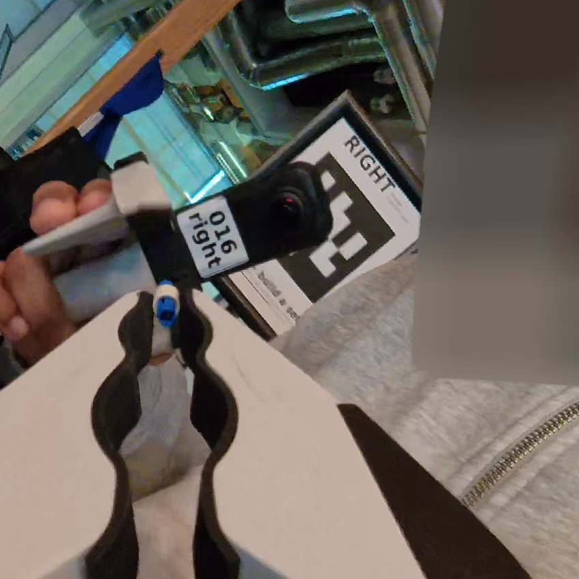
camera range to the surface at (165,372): 13.4 inches
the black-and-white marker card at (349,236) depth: 32.3 inches
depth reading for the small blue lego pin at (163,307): 5.1 inches
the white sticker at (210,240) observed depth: 12.4 inches
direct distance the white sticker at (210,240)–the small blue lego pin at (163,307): 7.3 inches
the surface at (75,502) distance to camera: 2.7 inches
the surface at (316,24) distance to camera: 139.6 inches
